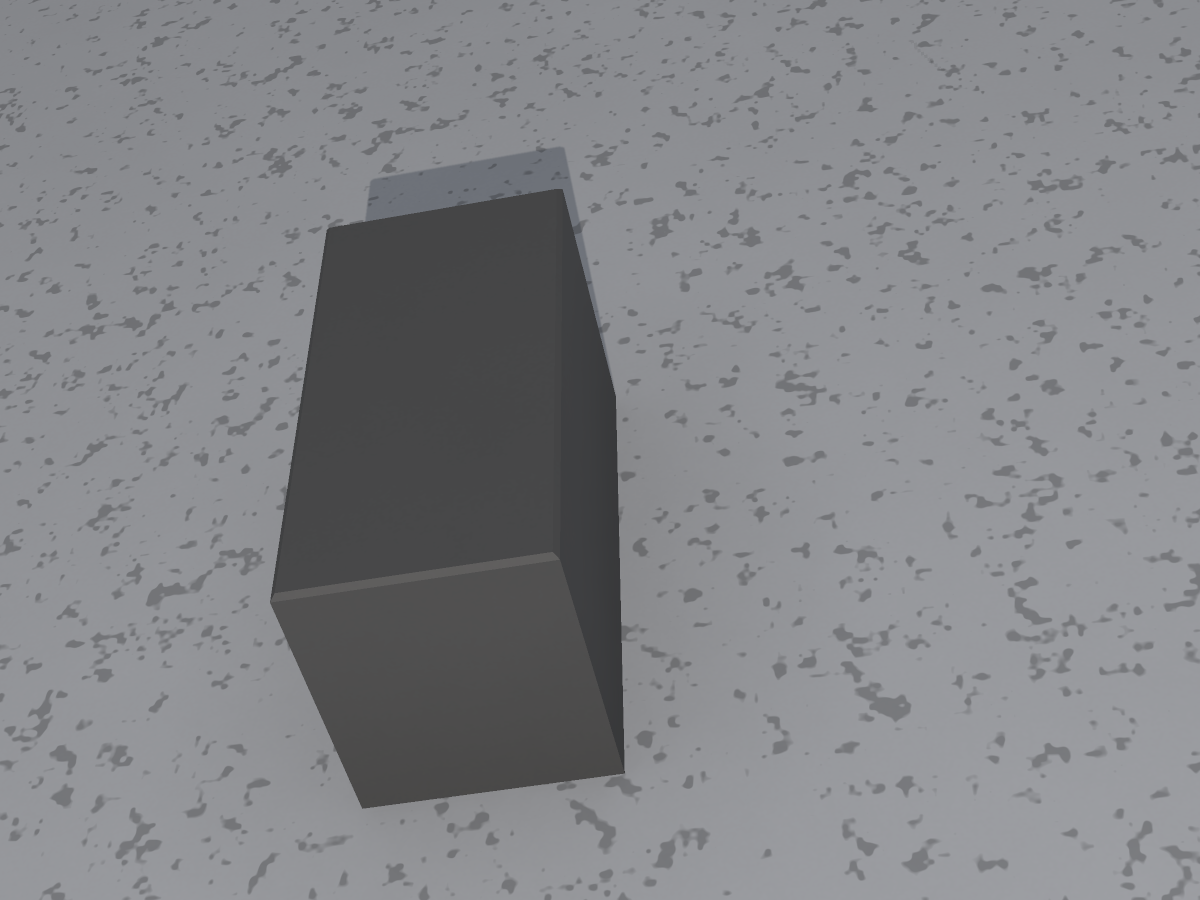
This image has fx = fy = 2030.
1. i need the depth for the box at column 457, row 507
10.7 in
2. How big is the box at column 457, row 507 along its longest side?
3.7 in
